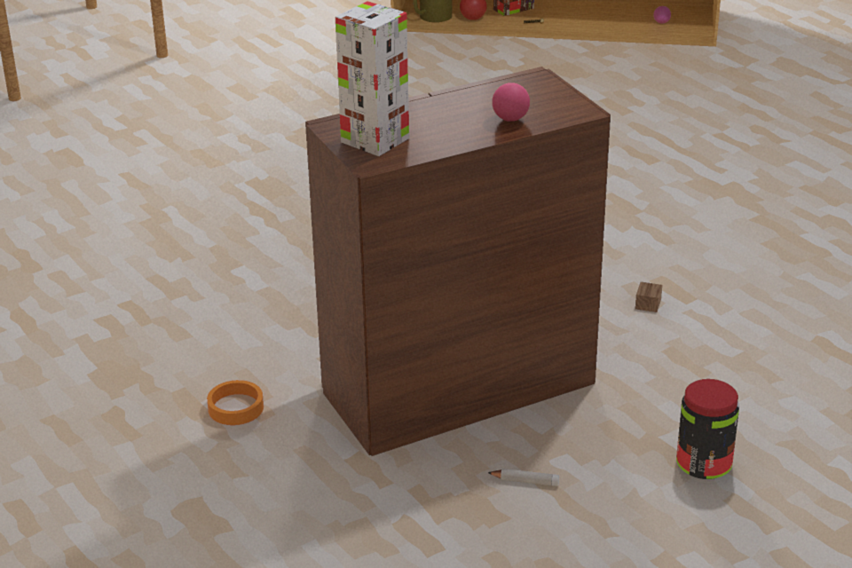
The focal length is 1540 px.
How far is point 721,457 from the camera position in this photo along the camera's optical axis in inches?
92.74

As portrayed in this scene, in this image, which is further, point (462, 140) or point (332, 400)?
point (332, 400)

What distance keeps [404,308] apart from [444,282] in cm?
7.2

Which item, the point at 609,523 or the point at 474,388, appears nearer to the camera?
the point at 609,523

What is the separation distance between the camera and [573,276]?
244.8 centimetres

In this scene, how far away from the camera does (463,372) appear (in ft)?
8.01

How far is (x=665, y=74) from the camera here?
3596 millimetres

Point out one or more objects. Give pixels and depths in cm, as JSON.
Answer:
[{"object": "ball", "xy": [510, 102], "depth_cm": 227.3}, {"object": "jar", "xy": [707, 429], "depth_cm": 232.2}]

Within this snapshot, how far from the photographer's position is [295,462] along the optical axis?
95.62 inches

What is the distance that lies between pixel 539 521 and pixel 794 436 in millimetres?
464

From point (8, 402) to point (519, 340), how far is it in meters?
0.86

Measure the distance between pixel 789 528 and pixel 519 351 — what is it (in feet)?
1.64

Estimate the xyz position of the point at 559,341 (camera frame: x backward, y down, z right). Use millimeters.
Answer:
(-2504, 93, 217)

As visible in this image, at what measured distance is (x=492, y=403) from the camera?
2504 mm

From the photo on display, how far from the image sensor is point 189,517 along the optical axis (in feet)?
7.62

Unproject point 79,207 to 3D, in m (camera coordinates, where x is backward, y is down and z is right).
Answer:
(-3.115, -0.155, -0.699)

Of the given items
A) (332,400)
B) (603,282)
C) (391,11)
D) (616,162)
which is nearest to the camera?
(391,11)

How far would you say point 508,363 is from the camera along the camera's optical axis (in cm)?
247.7
